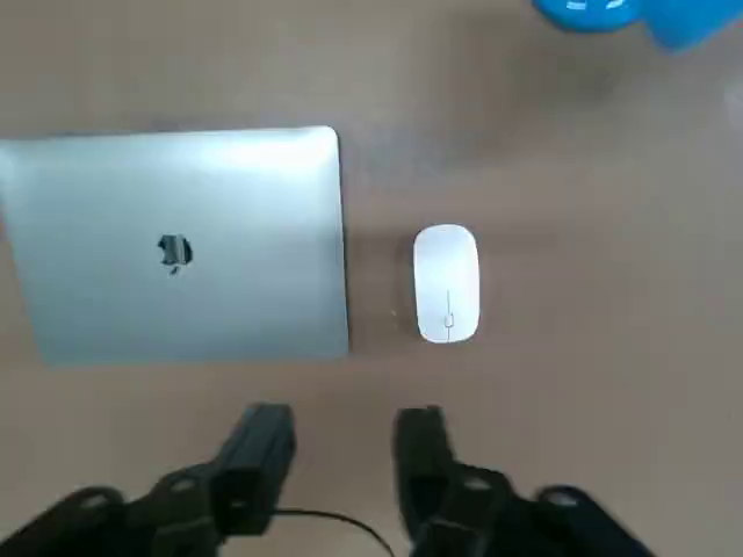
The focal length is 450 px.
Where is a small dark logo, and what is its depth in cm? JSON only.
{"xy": [174, 244], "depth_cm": 40.7}
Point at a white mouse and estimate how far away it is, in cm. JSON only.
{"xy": [445, 248], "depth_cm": 40.2}
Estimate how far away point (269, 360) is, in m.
0.440
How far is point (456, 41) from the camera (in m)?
0.376
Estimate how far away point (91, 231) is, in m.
0.405
